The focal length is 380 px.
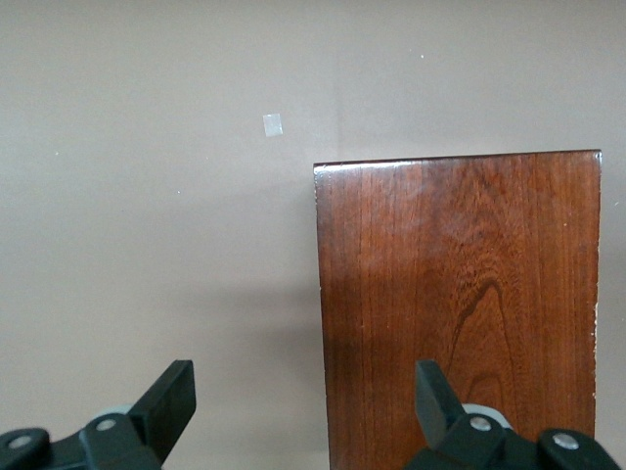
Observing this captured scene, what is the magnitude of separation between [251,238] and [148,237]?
152 millimetres

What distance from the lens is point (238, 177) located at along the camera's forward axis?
1.781 ft

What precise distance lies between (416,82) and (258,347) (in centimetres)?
44.5

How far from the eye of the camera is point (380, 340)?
1.152 feet

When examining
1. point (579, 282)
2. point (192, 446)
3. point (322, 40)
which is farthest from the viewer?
point (192, 446)

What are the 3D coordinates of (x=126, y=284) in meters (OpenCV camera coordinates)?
(-0.281, 0.067, 0.560)

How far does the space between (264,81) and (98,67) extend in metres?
0.235

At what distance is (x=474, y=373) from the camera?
0.355 m

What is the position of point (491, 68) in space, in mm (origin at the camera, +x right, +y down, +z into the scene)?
(246, -239, 526)

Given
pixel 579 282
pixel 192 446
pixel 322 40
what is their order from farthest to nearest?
pixel 192 446 > pixel 322 40 > pixel 579 282

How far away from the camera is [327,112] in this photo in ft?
1.751

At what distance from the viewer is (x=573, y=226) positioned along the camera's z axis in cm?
34.0

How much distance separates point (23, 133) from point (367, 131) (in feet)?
1.609

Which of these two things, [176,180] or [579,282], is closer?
[579,282]

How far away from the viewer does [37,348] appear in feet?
1.871

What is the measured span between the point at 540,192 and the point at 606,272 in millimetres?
334

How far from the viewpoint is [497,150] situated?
0.538 meters

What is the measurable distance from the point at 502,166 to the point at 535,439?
0.859 ft

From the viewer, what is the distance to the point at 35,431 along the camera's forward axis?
0.103 metres

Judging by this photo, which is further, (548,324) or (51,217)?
(51,217)

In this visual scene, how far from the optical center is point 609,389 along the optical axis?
578 mm

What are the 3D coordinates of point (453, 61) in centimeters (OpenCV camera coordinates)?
(19.2, -24.9, 52.6)
